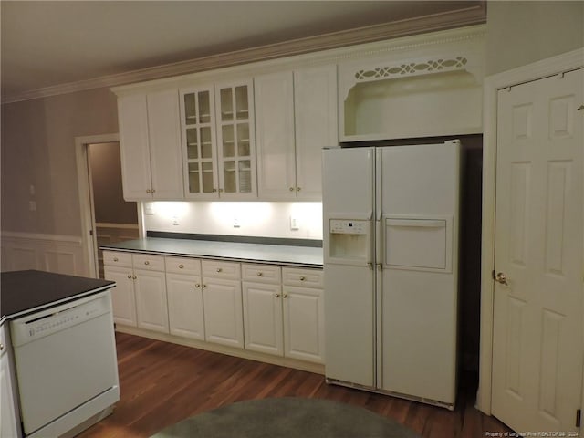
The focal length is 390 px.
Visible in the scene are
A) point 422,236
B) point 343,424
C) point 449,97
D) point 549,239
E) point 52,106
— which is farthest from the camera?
point 52,106

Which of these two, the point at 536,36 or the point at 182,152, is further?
the point at 182,152

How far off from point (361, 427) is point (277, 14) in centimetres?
255

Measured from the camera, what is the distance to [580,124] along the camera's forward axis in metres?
1.86

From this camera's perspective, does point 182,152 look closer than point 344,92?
No

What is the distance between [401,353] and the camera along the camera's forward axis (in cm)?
257

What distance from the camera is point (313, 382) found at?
289cm

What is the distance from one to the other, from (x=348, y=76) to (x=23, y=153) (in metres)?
4.28

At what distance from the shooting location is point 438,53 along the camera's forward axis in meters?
2.65

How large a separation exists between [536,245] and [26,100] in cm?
549

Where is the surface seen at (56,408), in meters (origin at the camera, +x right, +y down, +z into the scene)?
(-1.29, 1.04, 2.16)

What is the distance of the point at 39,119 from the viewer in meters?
4.71

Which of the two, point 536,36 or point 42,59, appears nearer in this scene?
point 536,36

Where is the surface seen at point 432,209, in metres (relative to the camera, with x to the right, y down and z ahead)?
(0.85, -0.06, 2.39)

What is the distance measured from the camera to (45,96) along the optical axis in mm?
4629

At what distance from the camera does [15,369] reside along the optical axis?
197 centimetres

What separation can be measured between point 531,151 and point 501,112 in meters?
0.30

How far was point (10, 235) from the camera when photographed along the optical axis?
526cm

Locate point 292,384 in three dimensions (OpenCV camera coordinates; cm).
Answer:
(0, 121, 288)

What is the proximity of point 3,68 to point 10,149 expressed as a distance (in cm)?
160

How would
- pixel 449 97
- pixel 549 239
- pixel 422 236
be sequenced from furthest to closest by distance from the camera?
1. pixel 449 97
2. pixel 422 236
3. pixel 549 239

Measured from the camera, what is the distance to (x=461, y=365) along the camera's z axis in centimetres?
286

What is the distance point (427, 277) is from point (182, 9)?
2353mm
